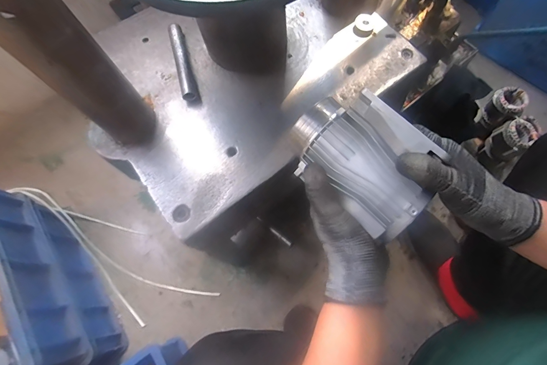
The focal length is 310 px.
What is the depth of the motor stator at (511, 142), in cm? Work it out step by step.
Endpoints: (486, 154), (534, 120)
True size ≈ 15.6 cm
Size in pixels = √((534 - 486)² + (154 - 120)²) = 59 px
Depth = focal length · true size / size in pixels = 310 · 15.6 / 59 = 82.0 cm
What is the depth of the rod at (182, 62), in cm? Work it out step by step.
Endpoints: (174, 23), (191, 102)
True size ≈ 12.2 cm
Size in pixels = √((191 - 174)² + (102 - 23)²) = 81 px
Depth = focal length · true size / size in pixels = 310 · 12.2 / 81 = 46.7 cm
